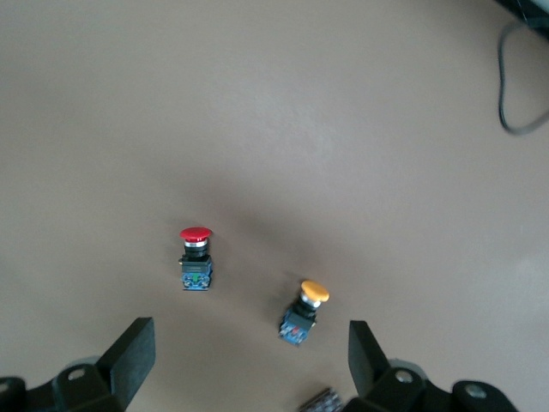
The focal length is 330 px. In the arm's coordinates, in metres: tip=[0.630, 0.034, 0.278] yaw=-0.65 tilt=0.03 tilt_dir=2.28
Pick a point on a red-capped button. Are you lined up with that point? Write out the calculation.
Red-capped button: at (193, 235)
Going straight down, the gripper lands at: (272, 229)
Error right in the image ≈ -0.097 m
Error up in the image ≈ -0.002 m
Image right, in the arm's axes = (cos(yaw), sin(yaw)) = (cos(-0.65), sin(-0.65)) = (0.796, -0.605)
Image up, in the arm's axes = (-sin(yaw), cos(yaw)) = (0.605, 0.796)
Move = error right × image right + error up × image up = -0.097 × (0.796, -0.605) + (-0.002) × (0.605, 0.796) = (-0.078, 0.057) m
Target = tip + move = (0.630, 0.034) + (-0.078, 0.057) = (0.552, 0.091) m
Length of the move = √((-0.078)² + 0.057²) = 0.097 m
Lined up (within 0.02 m)? 0.097 ≥ 0.02, so no
